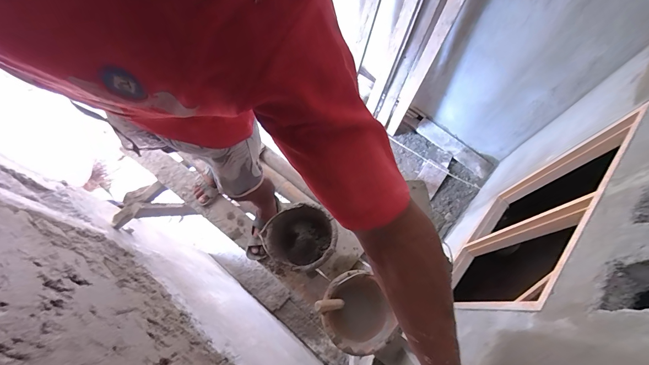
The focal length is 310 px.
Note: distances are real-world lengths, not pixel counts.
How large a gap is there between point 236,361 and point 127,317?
0.49 meters

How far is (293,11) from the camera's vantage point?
0.17 meters

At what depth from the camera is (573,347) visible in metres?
0.86

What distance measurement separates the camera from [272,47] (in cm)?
17.9

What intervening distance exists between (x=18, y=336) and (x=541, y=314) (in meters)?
1.37

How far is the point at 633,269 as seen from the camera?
91.4cm

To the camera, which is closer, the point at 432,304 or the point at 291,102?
the point at 291,102

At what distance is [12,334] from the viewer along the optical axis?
0.45 meters

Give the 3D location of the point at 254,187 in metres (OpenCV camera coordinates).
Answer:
(-0.180, 0.012, 0.802)

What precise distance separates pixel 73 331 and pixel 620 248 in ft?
4.85

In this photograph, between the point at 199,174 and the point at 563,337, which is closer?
the point at 563,337

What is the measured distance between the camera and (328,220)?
1113mm

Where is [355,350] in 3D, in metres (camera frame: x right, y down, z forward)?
(0.099, 0.544, 1.015)

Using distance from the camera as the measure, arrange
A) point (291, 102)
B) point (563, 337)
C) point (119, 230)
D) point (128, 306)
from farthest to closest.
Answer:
1. point (119, 230)
2. point (563, 337)
3. point (128, 306)
4. point (291, 102)

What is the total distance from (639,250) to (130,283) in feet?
4.93

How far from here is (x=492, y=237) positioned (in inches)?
89.10

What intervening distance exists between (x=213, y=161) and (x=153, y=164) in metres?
0.84

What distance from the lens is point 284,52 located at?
7.17 inches

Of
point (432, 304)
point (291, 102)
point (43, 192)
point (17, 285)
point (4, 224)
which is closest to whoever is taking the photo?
point (291, 102)

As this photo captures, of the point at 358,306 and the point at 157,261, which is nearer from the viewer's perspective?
the point at 358,306

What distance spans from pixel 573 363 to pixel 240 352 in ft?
3.47

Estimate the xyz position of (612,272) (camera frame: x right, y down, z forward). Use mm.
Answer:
(880, 275, 959)

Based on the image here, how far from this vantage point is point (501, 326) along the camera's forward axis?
1220mm
